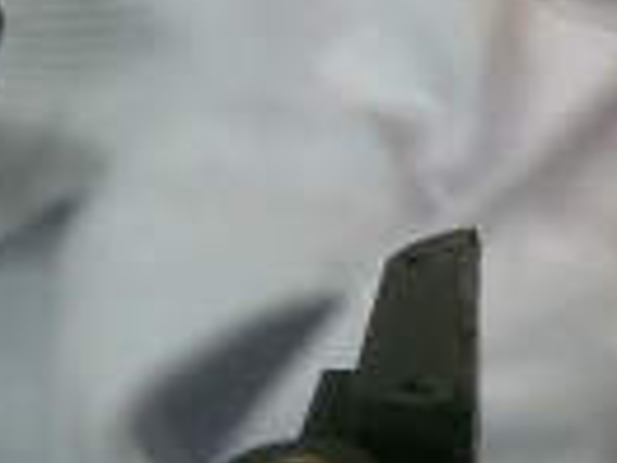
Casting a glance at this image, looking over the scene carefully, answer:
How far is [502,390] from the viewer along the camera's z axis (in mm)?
157

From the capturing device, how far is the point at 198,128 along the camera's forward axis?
20.0cm

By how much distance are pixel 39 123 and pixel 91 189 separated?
0.89 inches

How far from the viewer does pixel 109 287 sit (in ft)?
0.605

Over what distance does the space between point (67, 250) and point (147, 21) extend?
5.4 cm

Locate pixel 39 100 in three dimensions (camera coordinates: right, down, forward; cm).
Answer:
(-5.5, -2.7, 22.9)

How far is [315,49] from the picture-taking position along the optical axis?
207 mm

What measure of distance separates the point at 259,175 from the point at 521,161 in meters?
0.048

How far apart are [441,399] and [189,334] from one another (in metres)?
0.103

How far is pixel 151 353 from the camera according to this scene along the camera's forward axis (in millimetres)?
175

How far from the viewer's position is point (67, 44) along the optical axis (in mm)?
230

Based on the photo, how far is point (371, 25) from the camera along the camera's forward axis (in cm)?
19.9

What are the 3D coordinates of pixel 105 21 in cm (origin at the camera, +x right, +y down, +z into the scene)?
(-4.1, -4.4, 22.6)

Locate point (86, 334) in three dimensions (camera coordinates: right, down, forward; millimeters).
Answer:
(-36, 18, 182)

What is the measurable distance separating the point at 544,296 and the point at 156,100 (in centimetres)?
9.3

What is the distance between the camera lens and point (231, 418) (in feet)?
0.581

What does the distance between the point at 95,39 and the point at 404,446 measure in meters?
0.169

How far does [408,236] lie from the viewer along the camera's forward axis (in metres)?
0.174
